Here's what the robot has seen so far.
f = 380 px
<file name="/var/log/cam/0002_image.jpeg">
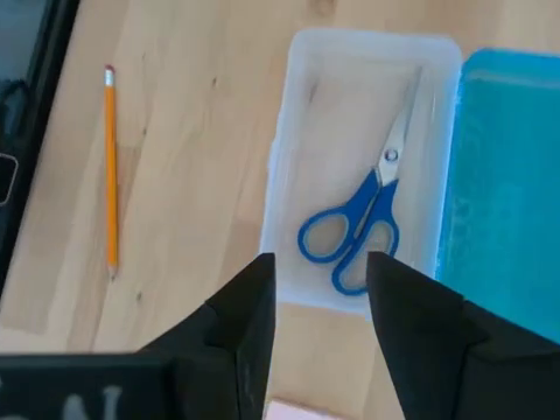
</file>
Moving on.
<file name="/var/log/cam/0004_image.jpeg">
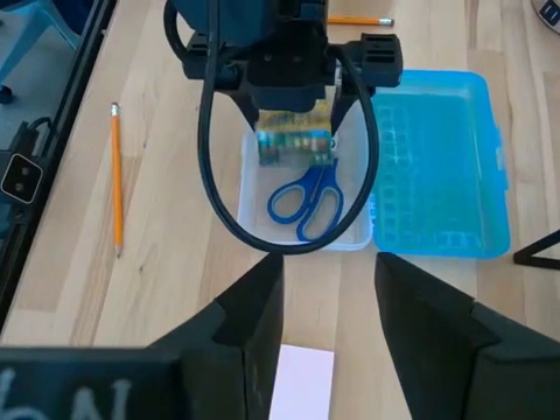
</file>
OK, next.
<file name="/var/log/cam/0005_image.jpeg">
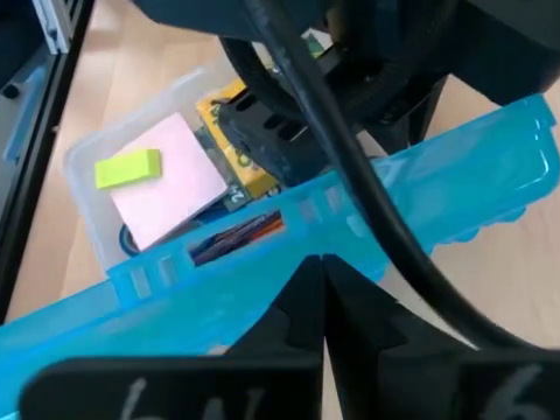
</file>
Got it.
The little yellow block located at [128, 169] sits twenty-eight centimetres from the camera.
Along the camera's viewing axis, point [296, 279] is nine centimetres out.
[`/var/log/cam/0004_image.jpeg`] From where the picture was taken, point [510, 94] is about forty-six centimetres away.
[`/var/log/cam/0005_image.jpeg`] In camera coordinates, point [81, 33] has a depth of thirty-eight centimetres.
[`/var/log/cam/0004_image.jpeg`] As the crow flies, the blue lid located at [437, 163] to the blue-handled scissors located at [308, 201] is fifteen centimetres.
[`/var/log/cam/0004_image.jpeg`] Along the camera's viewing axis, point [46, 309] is thirty-nine centimetres out.
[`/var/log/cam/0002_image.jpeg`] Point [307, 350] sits thirty-one centimetres from the camera.
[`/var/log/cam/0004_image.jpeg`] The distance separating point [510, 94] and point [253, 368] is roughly fifty-one centimetres.
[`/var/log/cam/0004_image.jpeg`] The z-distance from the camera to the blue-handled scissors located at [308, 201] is forty-one centimetres.
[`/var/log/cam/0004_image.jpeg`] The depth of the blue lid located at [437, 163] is forty-two centimetres.
